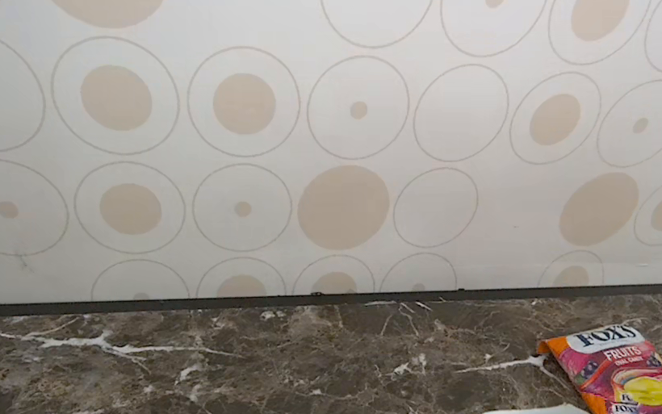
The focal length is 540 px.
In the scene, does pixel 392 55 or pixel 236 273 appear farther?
pixel 236 273

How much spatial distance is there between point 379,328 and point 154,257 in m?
0.26

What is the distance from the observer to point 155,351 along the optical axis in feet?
1.78

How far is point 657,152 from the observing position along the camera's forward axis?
0.64 meters

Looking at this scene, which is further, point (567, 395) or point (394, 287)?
point (394, 287)

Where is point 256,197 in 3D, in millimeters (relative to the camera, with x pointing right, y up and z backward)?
(-78, 7, -584)

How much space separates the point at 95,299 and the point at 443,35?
1.498 ft

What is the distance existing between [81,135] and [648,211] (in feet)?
2.20

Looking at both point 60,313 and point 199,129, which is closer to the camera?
point 199,129

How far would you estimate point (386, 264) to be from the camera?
66.6 centimetres

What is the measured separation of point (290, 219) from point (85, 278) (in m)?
0.23

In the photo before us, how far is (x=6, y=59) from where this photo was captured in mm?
472

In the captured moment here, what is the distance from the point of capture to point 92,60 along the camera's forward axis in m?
0.48

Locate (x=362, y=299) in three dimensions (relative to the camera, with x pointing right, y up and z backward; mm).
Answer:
(39, -105, -636)

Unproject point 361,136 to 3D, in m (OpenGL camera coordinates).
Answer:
(0.033, 0.065, -0.568)

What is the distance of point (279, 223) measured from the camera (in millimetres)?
608

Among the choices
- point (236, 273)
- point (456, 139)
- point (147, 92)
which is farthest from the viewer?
point (236, 273)

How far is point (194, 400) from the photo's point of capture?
1.661 ft

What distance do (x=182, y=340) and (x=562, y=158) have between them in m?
0.47

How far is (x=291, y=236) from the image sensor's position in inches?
24.38

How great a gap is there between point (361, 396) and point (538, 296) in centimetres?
29.4

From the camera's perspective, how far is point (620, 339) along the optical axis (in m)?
0.58

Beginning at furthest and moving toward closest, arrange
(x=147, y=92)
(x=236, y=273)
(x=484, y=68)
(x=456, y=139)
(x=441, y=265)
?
(x=441, y=265) → (x=236, y=273) → (x=456, y=139) → (x=484, y=68) → (x=147, y=92)
